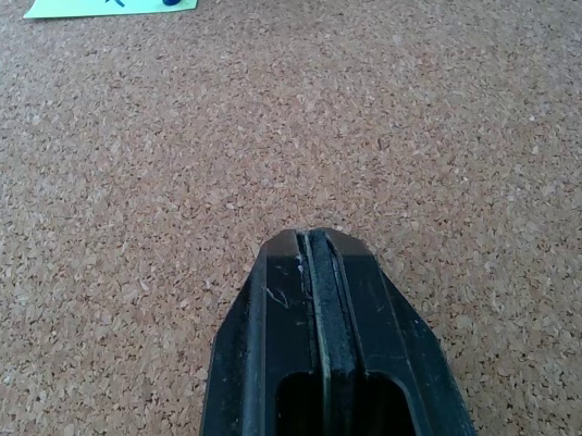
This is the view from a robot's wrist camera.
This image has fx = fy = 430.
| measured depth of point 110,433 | 0.089 meters. |
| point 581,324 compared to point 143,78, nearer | Point 581,324. |
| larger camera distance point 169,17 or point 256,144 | Point 169,17. |
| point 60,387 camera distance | 0.095 meters. |
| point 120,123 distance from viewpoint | 0.139 meters. |
